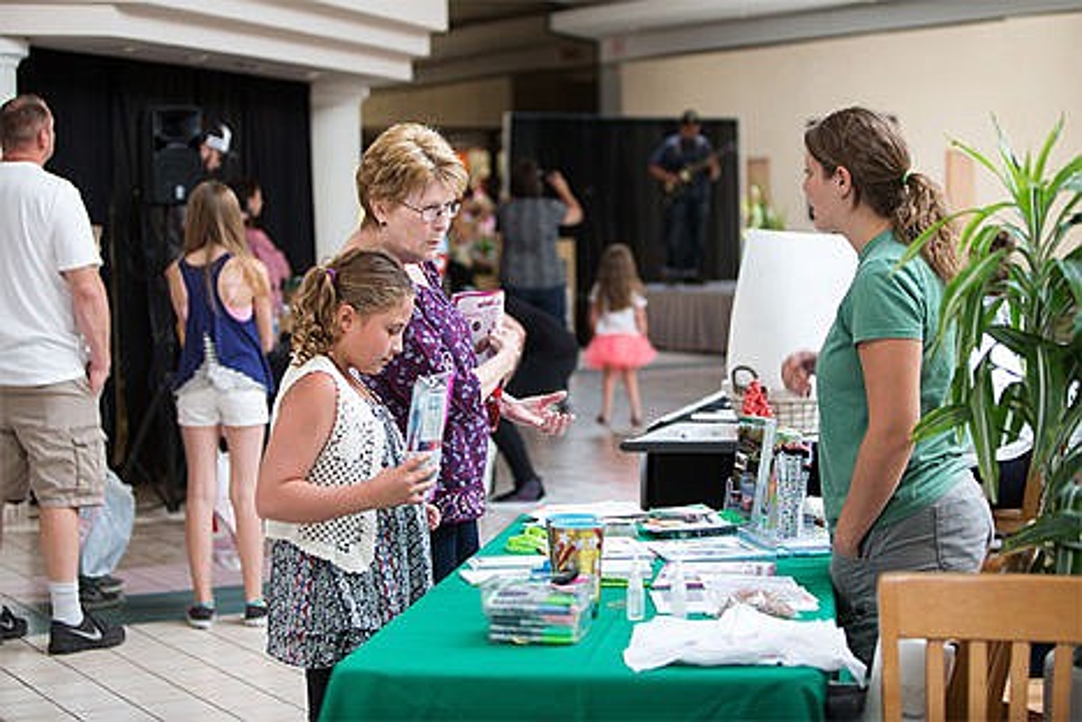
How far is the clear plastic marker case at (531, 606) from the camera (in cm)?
251.8
